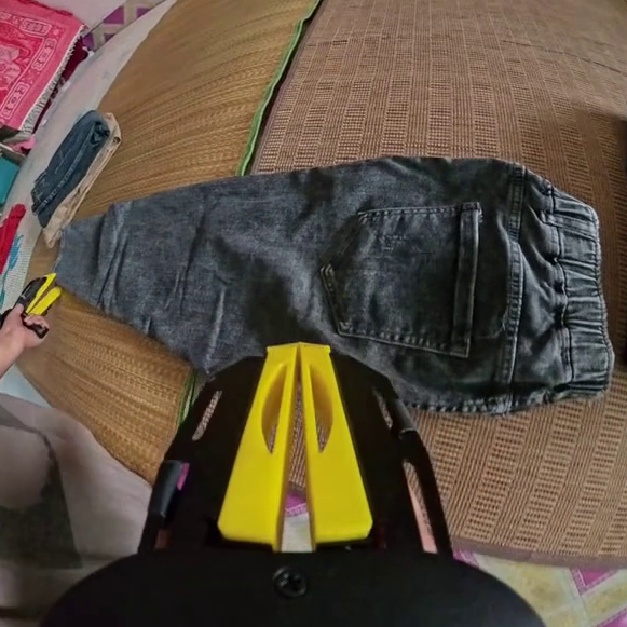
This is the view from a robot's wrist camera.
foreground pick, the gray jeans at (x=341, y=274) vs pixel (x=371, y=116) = gray jeans at (x=341, y=274)
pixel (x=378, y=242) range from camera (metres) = 0.375
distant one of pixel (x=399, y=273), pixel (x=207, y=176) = pixel (x=207, y=176)
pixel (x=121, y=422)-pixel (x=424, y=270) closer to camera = pixel (x=424, y=270)
